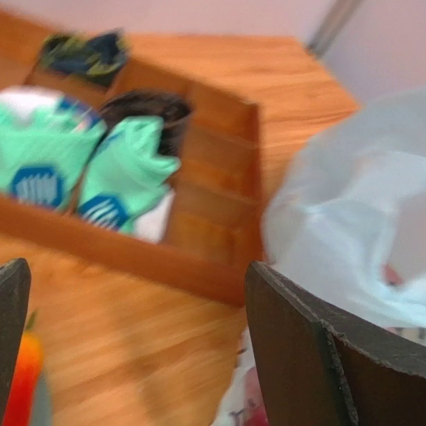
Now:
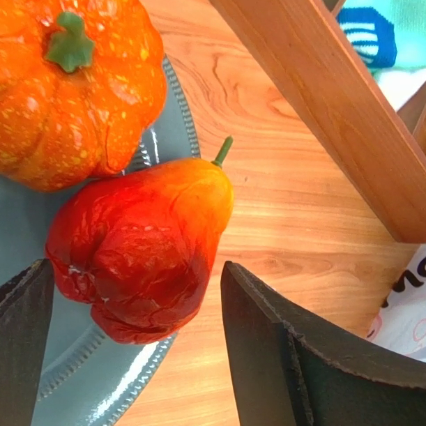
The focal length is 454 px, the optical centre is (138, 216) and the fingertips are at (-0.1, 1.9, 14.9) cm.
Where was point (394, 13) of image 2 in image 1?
[113, 188]
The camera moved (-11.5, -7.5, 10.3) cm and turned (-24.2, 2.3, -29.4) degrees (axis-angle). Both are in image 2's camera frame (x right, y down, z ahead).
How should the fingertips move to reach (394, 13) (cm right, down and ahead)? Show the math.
Match in image 1: (113, 188)
Lens distortion: small
Without the rotation = (113, 188) rotated by (24.2, -2.3, 29.4) degrees = (163, -29)
Disparity in x = 163 - 394 = -231 px
Pixels from centre = 163 - 138 = 25 px
Depth = (focal length * move right - pixels from centre * move ahead) / disparity = (454 * (-11.5) - 25 * 10.3) / (-231) = (-5221 - 257.5) / (-231) = -5478.5 / (-231) = 23.7 cm
Right of the camera: about 13.5 cm
Down from the camera: about -10.8 cm
Offset = (right, down, depth) - fingertips = (13.5, -10.8, 23.7) - (-0.1, 1.9, 14.9) = (13.6, -12.7, 8.8) cm
Between the fingers? no
